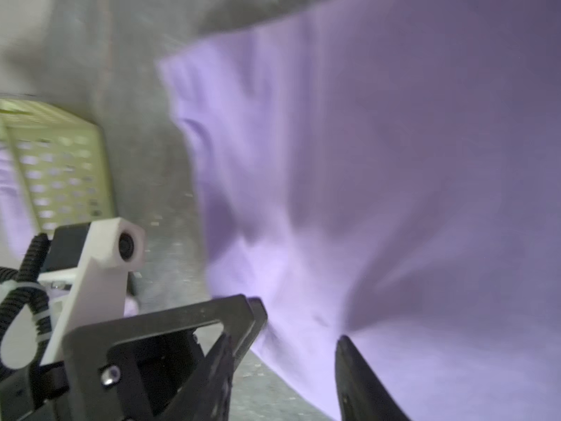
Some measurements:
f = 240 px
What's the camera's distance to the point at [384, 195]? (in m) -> 0.120 m.
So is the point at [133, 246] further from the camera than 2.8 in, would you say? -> Yes.
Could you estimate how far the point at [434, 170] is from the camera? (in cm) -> 10.4 cm.
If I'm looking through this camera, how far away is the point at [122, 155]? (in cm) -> 27.6 cm.
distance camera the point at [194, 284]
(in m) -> 0.261 m.
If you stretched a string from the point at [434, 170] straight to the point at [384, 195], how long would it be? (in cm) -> 2.4 cm.
